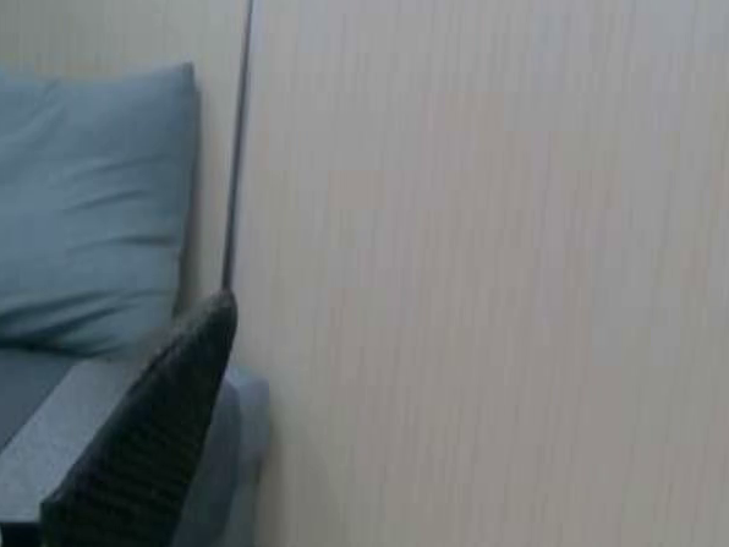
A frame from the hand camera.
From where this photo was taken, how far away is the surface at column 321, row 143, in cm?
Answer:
108.2 cm, roughly.
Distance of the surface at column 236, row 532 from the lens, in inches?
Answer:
43.9 in from the camera.
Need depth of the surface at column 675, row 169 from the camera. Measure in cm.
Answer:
About 82.4 cm.
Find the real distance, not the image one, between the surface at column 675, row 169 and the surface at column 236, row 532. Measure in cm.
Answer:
Around 87.7 cm, point to point.
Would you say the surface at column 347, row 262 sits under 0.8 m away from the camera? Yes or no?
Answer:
No
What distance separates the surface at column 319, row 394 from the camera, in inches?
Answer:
The camera is 44.0 in from the surface at column 319, row 394.
